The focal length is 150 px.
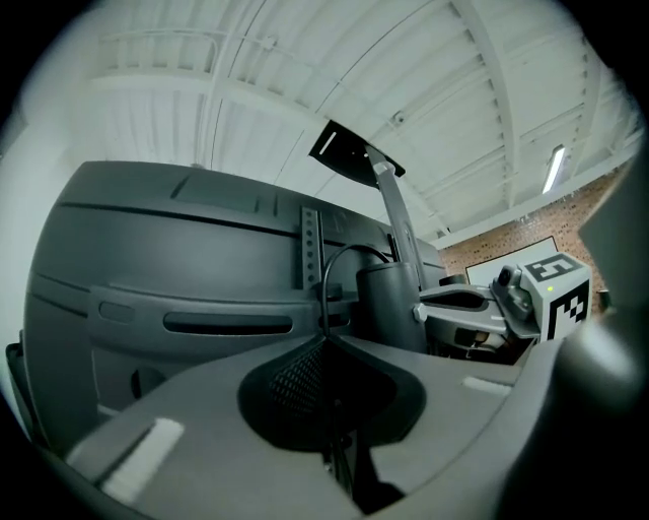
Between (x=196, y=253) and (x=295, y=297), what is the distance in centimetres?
13.4

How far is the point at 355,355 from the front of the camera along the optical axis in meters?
0.075

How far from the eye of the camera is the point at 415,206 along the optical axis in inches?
87.92

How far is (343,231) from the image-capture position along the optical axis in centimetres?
29.6

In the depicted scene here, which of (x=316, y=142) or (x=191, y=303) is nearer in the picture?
(x=191, y=303)

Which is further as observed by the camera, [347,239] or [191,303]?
[347,239]

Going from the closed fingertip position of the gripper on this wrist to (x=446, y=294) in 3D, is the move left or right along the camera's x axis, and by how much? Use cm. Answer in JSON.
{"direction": "right", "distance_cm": 13.6}

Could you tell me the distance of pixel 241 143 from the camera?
1142mm

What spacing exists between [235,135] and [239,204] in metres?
1.505

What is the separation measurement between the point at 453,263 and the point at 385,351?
12.674ft

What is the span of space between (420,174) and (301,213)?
2.157 m

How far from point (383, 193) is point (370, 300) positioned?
20.1cm

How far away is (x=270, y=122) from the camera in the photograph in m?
1.003

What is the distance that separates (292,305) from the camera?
107mm

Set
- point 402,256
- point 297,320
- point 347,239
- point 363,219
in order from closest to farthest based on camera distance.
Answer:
point 297,320, point 402,256, point 347,239, point 363,219

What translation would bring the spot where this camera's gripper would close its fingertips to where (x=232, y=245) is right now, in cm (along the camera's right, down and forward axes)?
(-12.3, -7.2, 6.7)

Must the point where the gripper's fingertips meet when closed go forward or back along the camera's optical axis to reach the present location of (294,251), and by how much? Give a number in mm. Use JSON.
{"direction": "forward", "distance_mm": 109}

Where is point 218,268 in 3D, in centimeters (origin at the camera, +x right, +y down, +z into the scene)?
(-12.1, 0.9, 15.6)

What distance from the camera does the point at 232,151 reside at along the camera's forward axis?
1200 mm

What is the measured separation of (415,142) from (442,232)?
8.887 ft

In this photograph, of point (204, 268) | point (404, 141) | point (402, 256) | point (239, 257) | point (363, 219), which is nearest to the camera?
point (204, 268)

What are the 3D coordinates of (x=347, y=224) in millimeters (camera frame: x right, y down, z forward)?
(50, -75, 318)

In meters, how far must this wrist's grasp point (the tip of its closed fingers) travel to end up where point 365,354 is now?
0.040

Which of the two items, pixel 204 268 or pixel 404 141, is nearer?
pixel 204 268

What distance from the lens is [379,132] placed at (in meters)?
1.153

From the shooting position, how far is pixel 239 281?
0.534 ft

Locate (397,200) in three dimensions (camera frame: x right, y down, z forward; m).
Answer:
(0.131, -0.107, 0.248)
